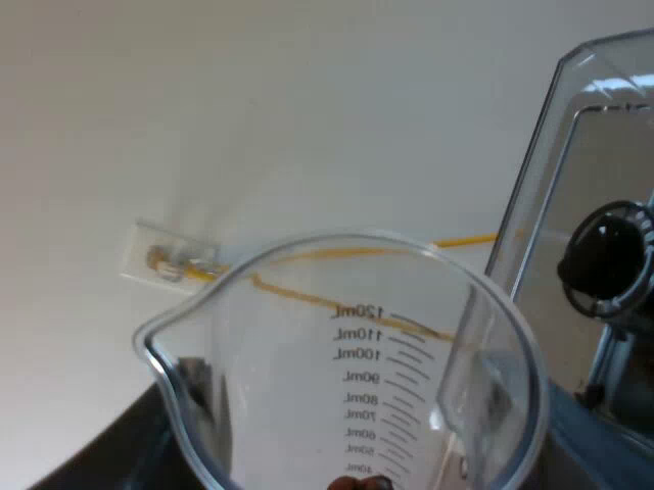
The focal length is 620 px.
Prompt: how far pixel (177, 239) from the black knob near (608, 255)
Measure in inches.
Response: ~29.8 inches

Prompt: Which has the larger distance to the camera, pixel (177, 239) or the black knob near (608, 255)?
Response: pixel (177, 239)

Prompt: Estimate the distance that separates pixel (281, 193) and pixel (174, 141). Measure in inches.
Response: ~6.4 inches

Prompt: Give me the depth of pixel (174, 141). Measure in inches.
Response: ~33.3 inches

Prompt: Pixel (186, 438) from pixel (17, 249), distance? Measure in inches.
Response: ~32.3 inches

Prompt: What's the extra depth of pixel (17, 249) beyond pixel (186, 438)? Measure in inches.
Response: ~28.4 inches

